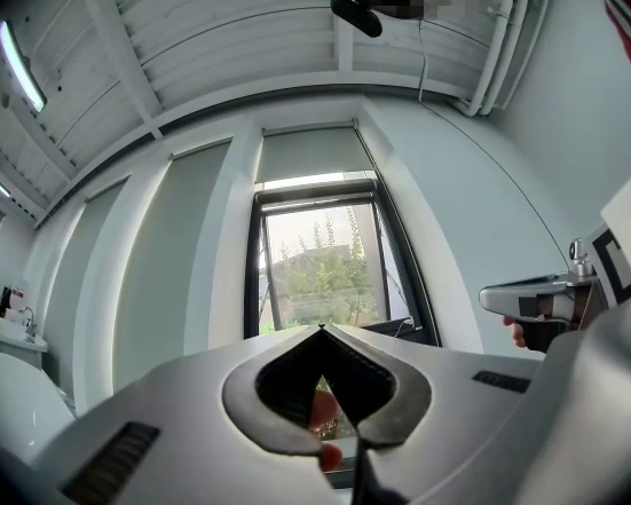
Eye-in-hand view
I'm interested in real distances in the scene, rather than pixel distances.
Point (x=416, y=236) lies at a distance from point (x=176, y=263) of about 1142 millimetres.
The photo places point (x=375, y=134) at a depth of 858 millimetres.
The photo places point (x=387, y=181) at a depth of 846 millimetres.
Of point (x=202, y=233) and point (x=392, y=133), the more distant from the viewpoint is point (x=392, y=133).
